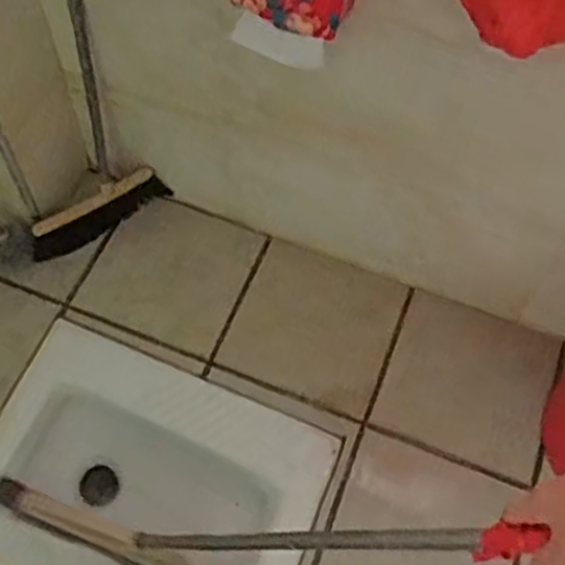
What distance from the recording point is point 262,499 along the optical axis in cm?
134.0

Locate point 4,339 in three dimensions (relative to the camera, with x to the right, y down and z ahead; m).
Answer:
(-0.533, 0.110, 1.398)

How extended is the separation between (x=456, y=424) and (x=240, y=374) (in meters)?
0.440

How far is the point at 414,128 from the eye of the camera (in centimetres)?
113.7

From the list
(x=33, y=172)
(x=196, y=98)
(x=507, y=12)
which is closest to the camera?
(x=507, y=12)

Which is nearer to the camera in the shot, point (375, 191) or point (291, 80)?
point (291, 80)

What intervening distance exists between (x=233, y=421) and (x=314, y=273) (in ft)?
1.147

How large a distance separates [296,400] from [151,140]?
565 millimetres

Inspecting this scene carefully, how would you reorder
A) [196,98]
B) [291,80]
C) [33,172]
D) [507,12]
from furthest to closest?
[33,172], [196,98], [291,80], [507,12]

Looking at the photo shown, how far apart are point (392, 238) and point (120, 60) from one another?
1.926ft

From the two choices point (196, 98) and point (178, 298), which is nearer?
point (196, 98)

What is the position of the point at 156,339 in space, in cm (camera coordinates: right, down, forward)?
(-24.0, 10.8, 138.7)

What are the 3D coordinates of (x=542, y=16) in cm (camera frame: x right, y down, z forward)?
(28.9, -29.6, 80.9)

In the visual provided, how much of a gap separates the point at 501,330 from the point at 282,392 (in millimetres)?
449

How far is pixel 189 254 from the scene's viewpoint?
150.7cm

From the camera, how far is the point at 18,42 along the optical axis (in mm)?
1245

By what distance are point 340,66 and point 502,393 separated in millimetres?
735

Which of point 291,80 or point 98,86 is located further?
point 98,86

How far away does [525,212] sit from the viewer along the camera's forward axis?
3.934 ft

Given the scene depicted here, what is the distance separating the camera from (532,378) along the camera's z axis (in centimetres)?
143.3

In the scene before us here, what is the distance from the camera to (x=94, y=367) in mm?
1371

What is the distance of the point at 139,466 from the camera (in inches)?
56.16

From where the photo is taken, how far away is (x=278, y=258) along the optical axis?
148.2 centimetres
